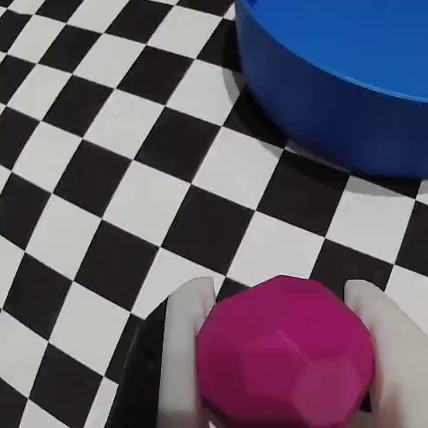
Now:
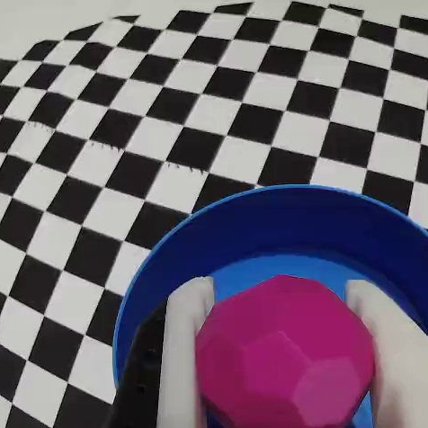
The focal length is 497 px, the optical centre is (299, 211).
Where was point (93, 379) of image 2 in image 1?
[177, 39]
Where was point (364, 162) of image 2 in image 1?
out of view
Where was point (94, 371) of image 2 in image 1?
[179, 33]
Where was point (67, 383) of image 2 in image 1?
[146, 46]
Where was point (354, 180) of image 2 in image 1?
out of view
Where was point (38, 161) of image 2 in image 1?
out of view
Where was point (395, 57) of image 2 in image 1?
out of view
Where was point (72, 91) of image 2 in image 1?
out of view
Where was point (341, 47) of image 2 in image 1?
out of view
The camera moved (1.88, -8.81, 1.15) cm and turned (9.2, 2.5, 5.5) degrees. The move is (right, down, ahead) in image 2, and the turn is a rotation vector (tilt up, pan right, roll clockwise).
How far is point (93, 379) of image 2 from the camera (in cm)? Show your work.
In image 1: (177, 39)
Lens distortion: too large to triangulate
Depth by eye ≈ 15.0 cm
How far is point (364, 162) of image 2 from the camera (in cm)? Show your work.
In image 1: out of view, so can't triangulate
Depth by eye ≈ 20.0 cm
